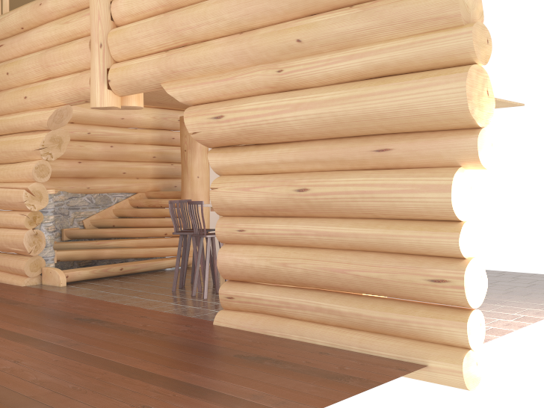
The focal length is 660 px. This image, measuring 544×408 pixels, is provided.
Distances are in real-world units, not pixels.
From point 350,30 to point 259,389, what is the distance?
3263mm

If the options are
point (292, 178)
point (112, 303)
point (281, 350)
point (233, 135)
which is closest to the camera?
point (281, 350)

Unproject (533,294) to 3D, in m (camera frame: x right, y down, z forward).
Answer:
(3.52, 1.21, 9.04)

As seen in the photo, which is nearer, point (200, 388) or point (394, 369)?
point (200, 388)

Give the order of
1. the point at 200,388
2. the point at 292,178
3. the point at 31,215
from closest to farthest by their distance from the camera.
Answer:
the point at 200,388
the point at 292,178
the point at 31,215

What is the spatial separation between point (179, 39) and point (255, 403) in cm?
473

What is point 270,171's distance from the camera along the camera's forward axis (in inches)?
273

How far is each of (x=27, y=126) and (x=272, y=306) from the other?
18.7 feet

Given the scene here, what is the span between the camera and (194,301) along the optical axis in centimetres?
878

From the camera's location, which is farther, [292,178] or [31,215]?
[31,215]

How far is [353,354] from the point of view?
590 centimetres

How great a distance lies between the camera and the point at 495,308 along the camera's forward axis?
7.99 m

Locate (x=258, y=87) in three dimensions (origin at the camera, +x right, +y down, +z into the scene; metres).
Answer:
(-0.15, -1.24, 6.95)

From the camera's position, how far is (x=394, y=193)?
5735 mm

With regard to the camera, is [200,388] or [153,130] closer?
[200,388]

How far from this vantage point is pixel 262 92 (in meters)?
6.98

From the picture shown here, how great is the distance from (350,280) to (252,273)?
1.26m

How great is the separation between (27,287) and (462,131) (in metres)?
7.43

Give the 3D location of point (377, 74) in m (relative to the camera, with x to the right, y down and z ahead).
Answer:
(0.96, -1.18, 5.99)

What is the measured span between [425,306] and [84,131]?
338 inches

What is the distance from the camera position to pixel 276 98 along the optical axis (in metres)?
6.70

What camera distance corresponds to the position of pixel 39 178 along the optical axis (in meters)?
10.4

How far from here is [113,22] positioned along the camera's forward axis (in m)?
8.80
